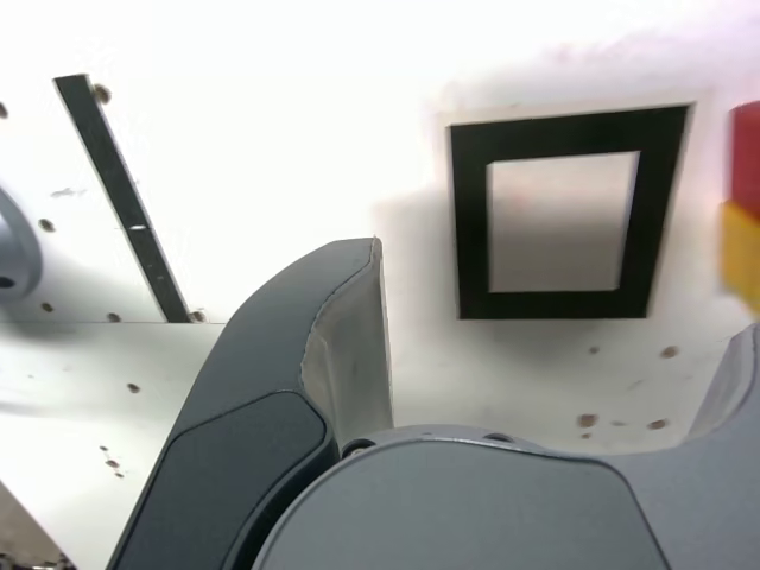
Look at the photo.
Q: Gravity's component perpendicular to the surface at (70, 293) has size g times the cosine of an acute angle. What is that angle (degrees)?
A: 0
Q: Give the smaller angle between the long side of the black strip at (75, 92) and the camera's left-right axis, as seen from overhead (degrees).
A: 81
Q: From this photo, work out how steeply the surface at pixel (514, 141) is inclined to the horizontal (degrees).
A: 0
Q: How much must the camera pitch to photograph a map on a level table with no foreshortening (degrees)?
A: 34
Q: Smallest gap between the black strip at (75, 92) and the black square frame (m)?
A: 0.171
